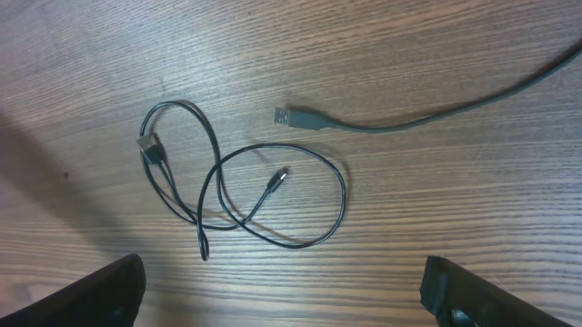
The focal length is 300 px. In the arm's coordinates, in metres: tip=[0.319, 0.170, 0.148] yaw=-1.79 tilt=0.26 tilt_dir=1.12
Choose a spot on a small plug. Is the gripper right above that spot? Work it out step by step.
Small plug: at (275, 182)
Going straight down, the gripper lands at: (338, 137)
Offset right in the image ≈ -0.052 m
Offset up in the image ≈ -0.044 m
Image right, in the arm's axes = (cos(yaw), sin(yaw)) = (cos(-1.79), sin(-1.79)) = (-0.217, -0.976)
Image up, in the arm's axes = (-sin(yaw), cos(yaw)) = (0.976, -0.217)
Move = offset right · image right + offset up · image up = -0.052 · (-0.217, -0.976) + (-0.044) · (0.976, -0.217) = (-0.032, 0.060) m
Goal = tip + move = (0.319, 0.170) + (-0.032, 0.060) = (0.287, 0.230) m
Distance to move = √((-0.032)² + 0.060²) = 0.068 m
Lined up (within 0.02 m)? 0.068 ≥ 0.02, so no
